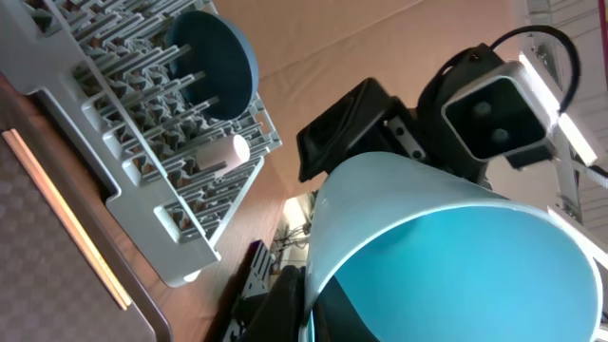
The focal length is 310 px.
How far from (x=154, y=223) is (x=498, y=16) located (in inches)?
37.23

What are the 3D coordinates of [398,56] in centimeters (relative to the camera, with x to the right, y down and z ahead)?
(26.0, -32.4, 86.8)

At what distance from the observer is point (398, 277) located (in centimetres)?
12.8

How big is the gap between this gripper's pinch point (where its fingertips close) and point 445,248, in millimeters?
62

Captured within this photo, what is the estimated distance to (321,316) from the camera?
64 mm

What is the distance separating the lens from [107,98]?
356mm

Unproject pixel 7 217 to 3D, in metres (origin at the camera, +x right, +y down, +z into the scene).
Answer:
(-0.295, 0.045, 0.302)

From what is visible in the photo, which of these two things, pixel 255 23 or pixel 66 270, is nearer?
pixel 66 270

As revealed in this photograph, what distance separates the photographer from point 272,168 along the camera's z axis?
102.2cm

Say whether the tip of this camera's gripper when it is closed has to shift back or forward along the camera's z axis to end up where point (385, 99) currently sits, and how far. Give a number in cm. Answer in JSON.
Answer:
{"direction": "forward", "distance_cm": 8.8}

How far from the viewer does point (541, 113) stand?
0.514 feet

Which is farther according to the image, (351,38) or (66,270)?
(351,38)

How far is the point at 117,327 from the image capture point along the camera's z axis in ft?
1.198

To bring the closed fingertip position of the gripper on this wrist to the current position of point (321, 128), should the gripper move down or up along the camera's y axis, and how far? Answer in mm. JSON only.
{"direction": "up", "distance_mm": 61}

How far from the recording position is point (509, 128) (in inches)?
6.62

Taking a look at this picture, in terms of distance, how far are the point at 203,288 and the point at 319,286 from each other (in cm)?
51.4

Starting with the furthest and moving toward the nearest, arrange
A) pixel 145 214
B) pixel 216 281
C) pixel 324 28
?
pixel 324 28 > pixel 216 281 > pixel 145 214

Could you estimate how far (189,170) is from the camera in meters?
0.576

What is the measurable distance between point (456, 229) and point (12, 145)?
0.427 m

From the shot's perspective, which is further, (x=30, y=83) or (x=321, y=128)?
(x=30, y=83)

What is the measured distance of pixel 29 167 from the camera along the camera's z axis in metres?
0.333

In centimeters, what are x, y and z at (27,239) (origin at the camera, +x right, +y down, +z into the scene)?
(-28.4, 7.0, 31.0)

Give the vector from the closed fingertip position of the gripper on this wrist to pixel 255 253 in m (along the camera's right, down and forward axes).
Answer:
(-0.114, 0.150, 0.596)

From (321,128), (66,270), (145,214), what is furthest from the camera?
(145,214)

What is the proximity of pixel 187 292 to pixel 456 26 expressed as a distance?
0.897 meters

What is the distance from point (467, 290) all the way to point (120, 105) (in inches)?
15.46

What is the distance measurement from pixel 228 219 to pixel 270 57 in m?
0.534
